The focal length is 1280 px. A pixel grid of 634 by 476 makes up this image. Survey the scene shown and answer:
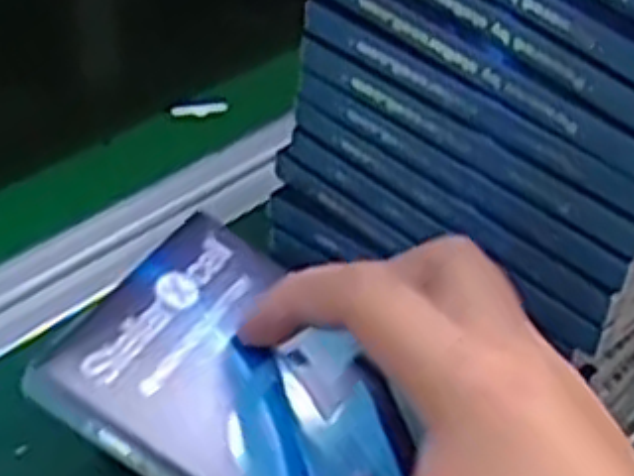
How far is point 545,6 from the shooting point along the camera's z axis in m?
0.352

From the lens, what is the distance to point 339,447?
34.1 cm

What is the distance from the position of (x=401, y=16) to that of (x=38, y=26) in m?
0.597

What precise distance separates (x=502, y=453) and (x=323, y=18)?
6.84 inches

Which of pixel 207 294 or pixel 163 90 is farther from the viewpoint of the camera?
pixel 163 90

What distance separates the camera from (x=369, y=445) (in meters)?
0.341

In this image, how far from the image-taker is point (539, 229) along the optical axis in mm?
375

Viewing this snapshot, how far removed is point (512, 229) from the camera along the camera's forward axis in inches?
15.07

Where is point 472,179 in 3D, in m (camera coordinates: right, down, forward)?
(0.047, -0.018, 0.387)

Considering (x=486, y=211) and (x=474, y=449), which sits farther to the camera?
(x=486, y=211)

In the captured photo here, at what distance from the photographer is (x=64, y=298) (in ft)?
1.622

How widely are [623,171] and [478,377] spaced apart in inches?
3.29

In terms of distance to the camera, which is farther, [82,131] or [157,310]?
[82,131]

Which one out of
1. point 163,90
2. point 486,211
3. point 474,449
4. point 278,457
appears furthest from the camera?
point 163,90

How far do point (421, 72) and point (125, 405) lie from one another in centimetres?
13.6

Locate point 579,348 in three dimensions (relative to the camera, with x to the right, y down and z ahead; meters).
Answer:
(0.079, 0.033, 0.379)

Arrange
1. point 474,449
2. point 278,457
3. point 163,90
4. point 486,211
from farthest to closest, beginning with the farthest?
point 163,90 → point 486,211 → point 278,457 → point 474,449

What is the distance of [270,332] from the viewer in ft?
1.119

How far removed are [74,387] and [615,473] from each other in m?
0.134

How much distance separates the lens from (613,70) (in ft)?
1.111

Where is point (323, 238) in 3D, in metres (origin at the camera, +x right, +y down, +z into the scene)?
(0.003, 0.000, 0.446)

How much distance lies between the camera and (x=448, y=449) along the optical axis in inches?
11.56

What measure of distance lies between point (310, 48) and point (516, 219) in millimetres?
92
